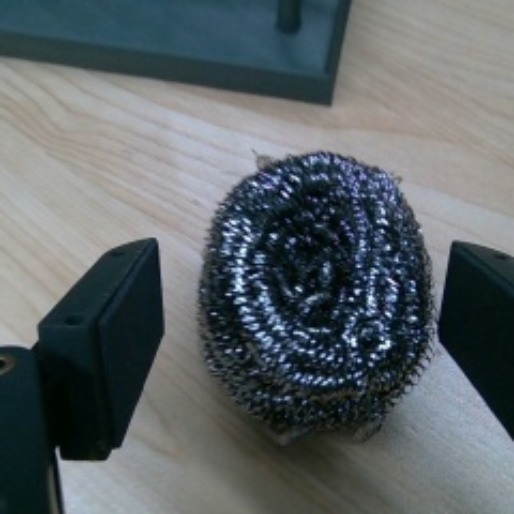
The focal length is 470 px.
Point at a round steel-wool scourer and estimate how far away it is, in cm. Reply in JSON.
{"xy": [315, 294], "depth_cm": 9.6}
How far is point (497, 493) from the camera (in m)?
0.12
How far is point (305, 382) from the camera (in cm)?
8.9
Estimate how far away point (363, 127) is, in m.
0.17
